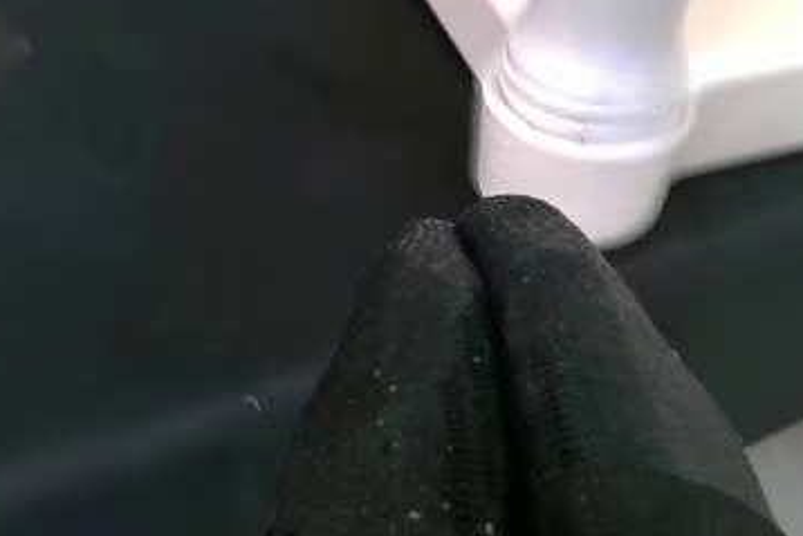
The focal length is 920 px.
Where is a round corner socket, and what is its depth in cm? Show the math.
Pixel: (608, 187)
Edges: (475, 149), (666, 187)
Span in pixels = √((666 - 475)² + (187 - 149)²) = 195 px
Actual span ≈ 5.1 cm
Depth = focal length · actual span / span in pixels = 920 · 5.1 / 195 = 24.1 cm
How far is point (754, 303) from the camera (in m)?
0.27
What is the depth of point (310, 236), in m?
0.26
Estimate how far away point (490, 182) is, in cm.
24.7
